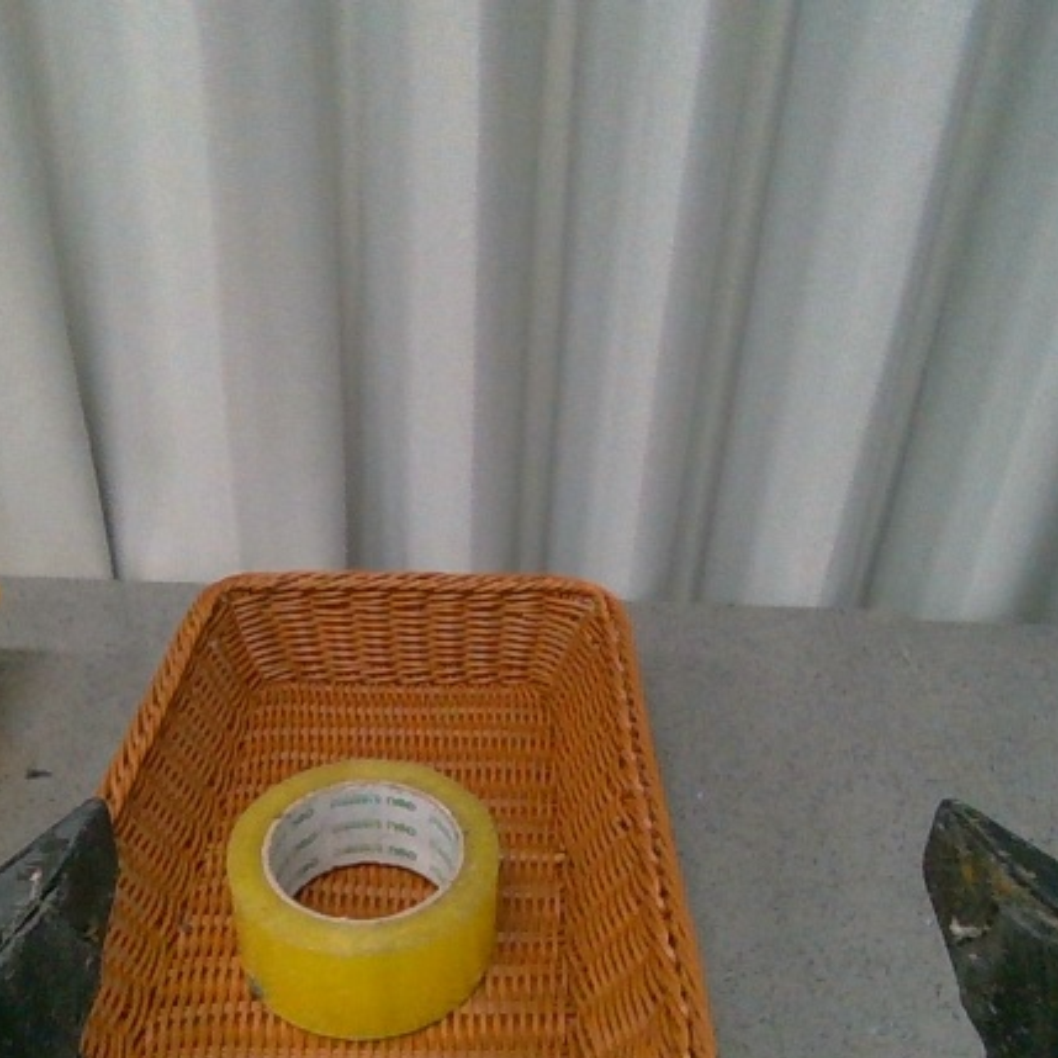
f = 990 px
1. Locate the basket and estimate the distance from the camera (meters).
398,647, 0.589 meters
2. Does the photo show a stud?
no
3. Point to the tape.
371,965
